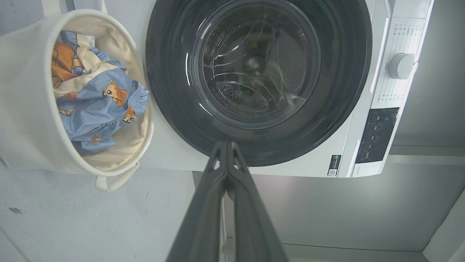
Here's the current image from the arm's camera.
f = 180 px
Q: What's the spatial distance between the round knob at x=401, y=66 and the dark panel at x=376, y=135? (Unit: cm)
A: About 17 centimetres.
Q: Would you say the round knob at x=401, y=66 is wider than 7 centimetres? True or false?
A: False.
Q: Please report the distance between the lens and the steel drum at x=254, y=94. (Unit: cm)
A: About 47 centimetres.
Q: From this vantage point, how far off is the round knob at x=401, y=66? (Unit: cm)
A: About 37 centimetres.
